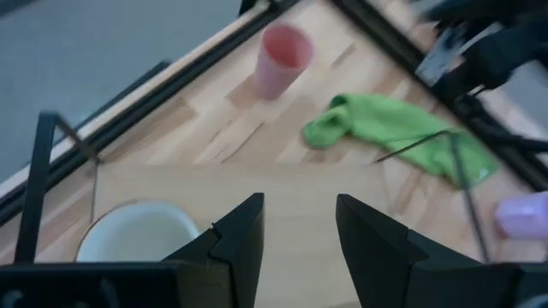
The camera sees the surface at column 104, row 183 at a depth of 329 millimetres.
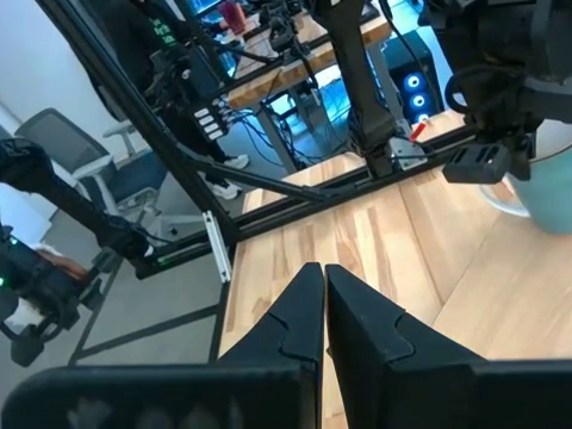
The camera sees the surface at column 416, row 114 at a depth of 2148 millimetres.
